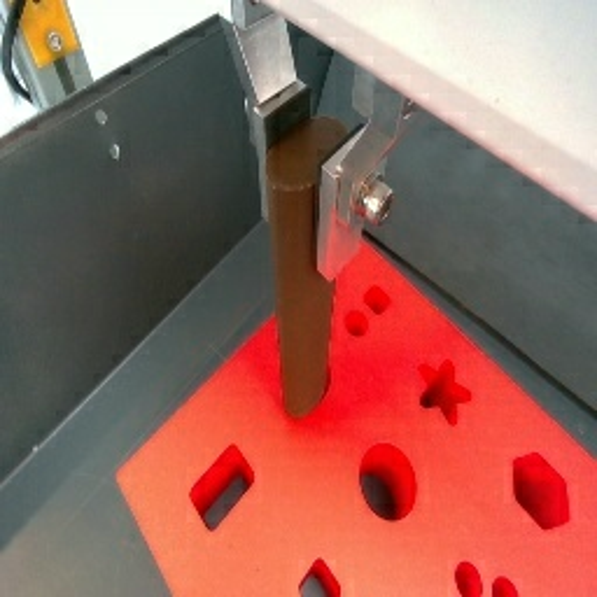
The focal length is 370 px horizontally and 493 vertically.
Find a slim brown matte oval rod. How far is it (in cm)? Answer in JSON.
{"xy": [304, 297], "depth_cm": 15.1}
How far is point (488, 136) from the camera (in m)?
0.069
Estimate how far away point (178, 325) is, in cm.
32.7
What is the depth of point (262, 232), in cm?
38.3
